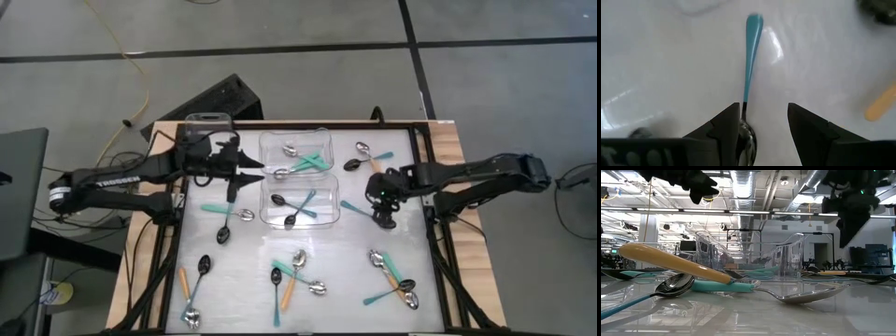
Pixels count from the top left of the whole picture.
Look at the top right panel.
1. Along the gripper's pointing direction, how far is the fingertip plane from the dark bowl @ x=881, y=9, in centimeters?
10.1 cm
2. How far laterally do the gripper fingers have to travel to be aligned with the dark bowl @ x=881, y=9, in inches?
5.7 in to the right
